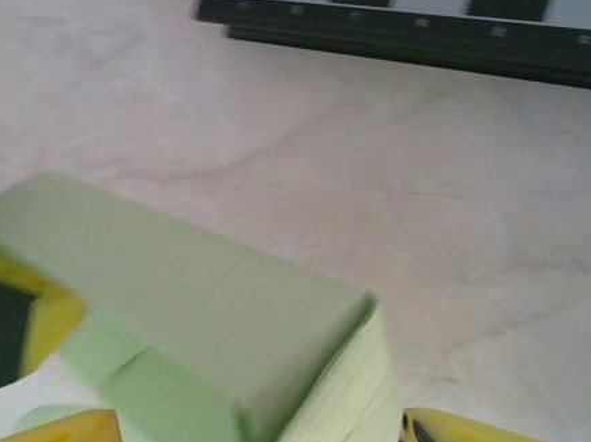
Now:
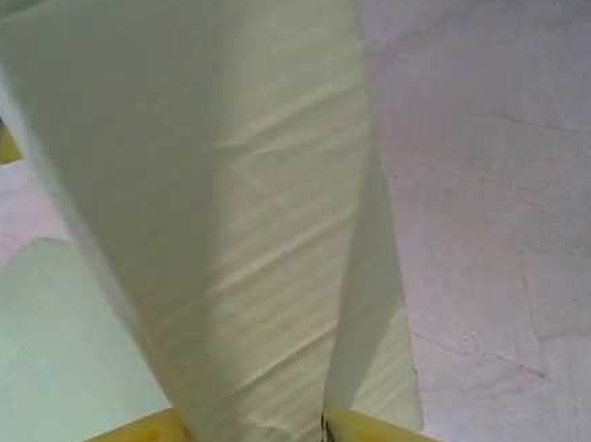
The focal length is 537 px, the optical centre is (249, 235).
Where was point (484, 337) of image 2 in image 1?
[403, 361]
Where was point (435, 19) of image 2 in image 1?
[308, 122]
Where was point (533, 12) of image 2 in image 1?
[379, 111]
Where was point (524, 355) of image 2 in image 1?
[435, 368]
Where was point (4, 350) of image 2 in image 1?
out of view
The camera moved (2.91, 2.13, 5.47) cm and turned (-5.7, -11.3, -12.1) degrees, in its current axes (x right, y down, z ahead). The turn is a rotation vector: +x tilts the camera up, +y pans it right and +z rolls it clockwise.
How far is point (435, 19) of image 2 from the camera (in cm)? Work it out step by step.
Same point in image 1: (308, 122)
Lens distortion: small
Without the rotation = (308, 122) rotated by (5.7, 11.3, 12.1) degrees = (452, 86)
Disparity in y = 86 − 19 = 67 px
Pixels from centre = 86 − 235 = -149 px
Depth = (focal length × move down − pixels from centre × move ahead) ÷ disparity = (537 × 2.13 − (-149) × 5.47) ÷ 67 = (1143.81 − (-815.03)) ÷ 67 = 1958.84 ÷ 67 = 29.2 cm
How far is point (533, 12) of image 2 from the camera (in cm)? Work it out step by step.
Same point in image 1: (379, 111)
Lens distortion: small
Without the rotation = (379, 111) rotated by (5.7, 11.3, 12.1) degrees = (536, 87)
Disparity in y = 87 − 12 = 75 px
Pixels from centre = 87 − 235 = -148 px
Depth = (focal length × move down − pixels from centre × move ahead) ÷ disparity = (537 × 2.13 − (-148) × 5.47) ÷ 75 = (1143.81 − (-809.56)) ÷ 75 = 1953.37 ÷ 75 = 26.0 cm
